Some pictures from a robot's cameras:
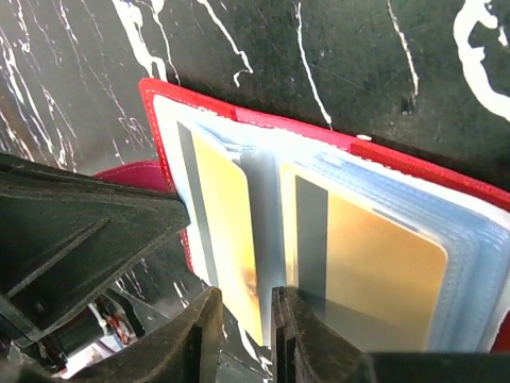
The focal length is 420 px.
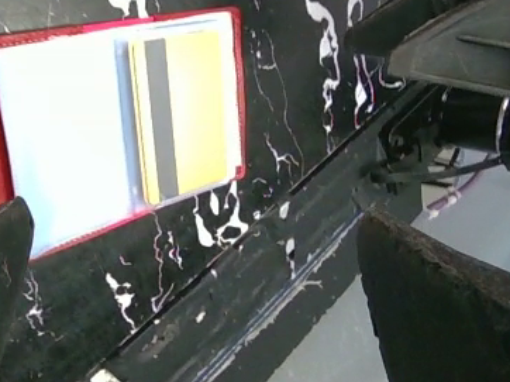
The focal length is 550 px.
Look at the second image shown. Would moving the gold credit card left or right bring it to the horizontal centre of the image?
Right

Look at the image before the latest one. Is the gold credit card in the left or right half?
Right

